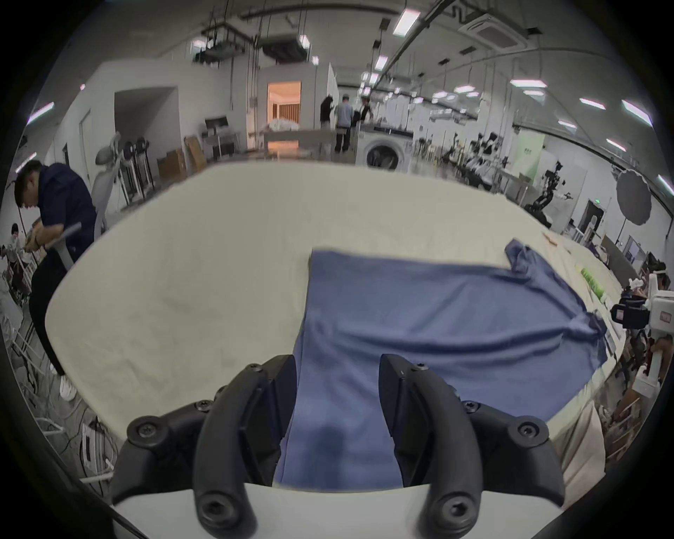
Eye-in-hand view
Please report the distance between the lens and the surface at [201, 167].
The estimated depth of the surface at [201, 167] from the camera is 3.801 m.
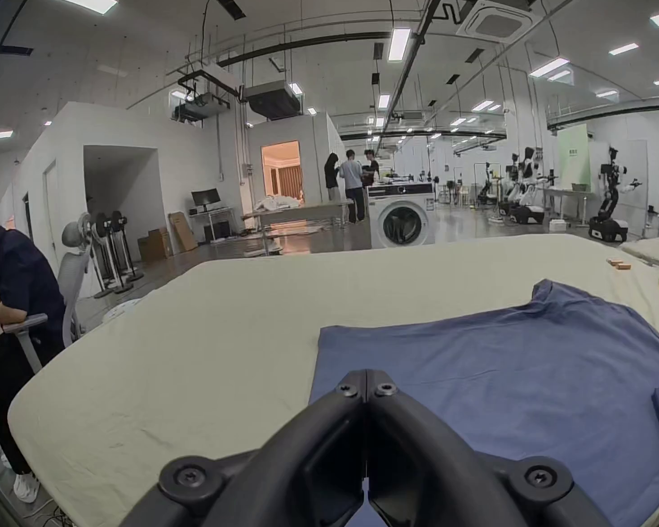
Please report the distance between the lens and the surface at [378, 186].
The estimated depth of the surface at [378, 186] from the camera is 2.116 m.
